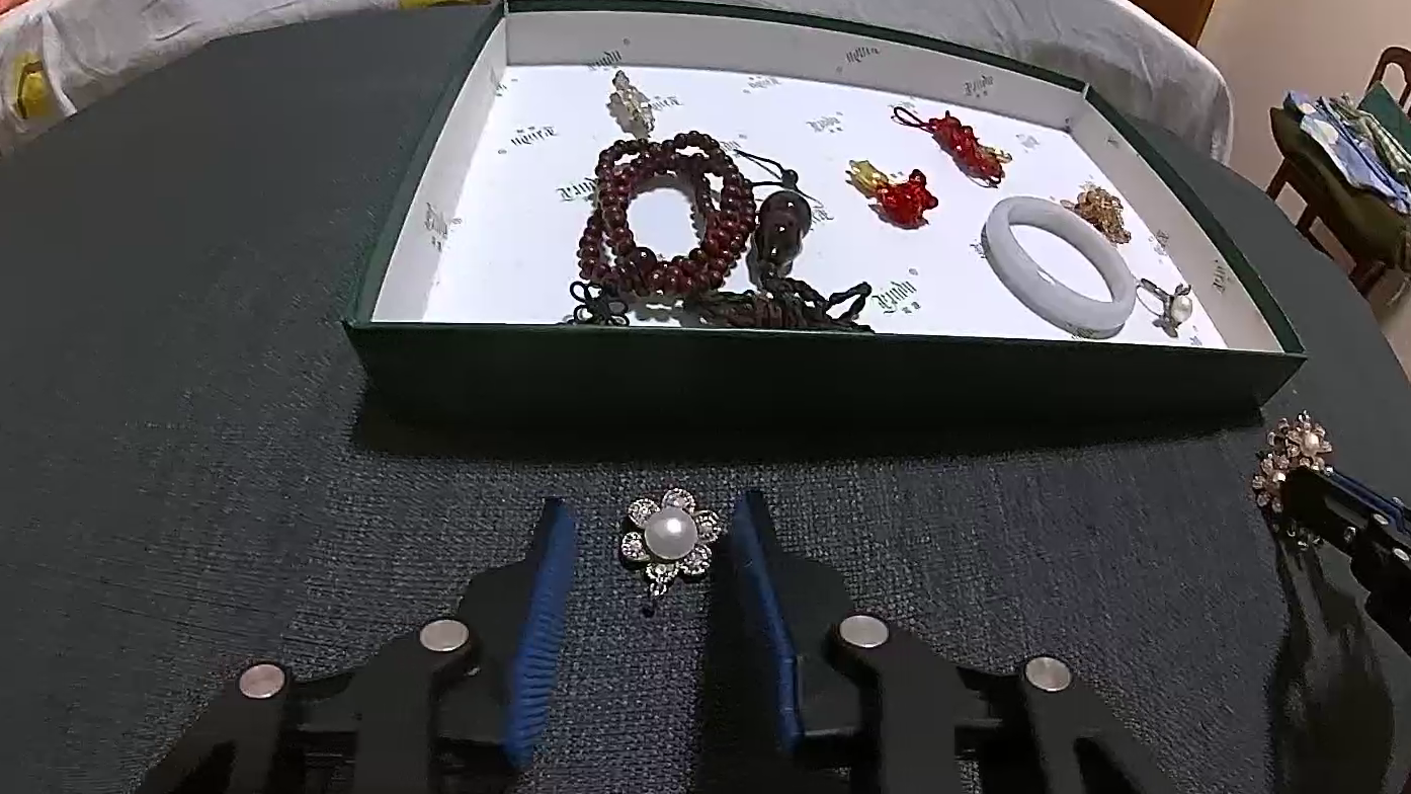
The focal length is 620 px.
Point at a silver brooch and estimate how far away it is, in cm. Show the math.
Location: (672, 536)
Endpoints: (625, 560), (714, 513)
Apparent size = √((714 - 625)² + (560 - 513)²) = 101 px
Physical size ≈ 2.1 cm
Depth = focal length × physical size / apparent size = 620 × 2.1 / 101 = 12.9 cm
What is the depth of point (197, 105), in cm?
27.0
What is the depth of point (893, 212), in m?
0.206
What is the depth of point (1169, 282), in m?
0.211
